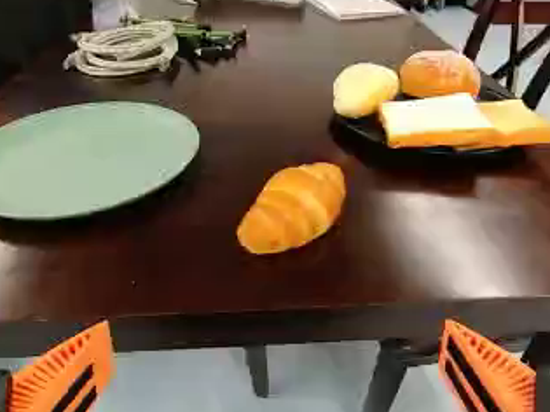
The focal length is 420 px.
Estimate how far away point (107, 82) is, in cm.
65.6
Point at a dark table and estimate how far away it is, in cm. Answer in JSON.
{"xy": [222, 285], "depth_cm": 32.5}
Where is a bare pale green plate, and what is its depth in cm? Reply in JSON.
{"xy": [75, 161], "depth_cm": 45.9}
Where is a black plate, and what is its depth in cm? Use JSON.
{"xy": [479, 154], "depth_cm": 45.3}
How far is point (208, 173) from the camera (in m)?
0.451
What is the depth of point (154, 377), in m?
1.038
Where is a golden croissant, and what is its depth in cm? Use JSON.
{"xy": [294, 206], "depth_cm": 34.0}
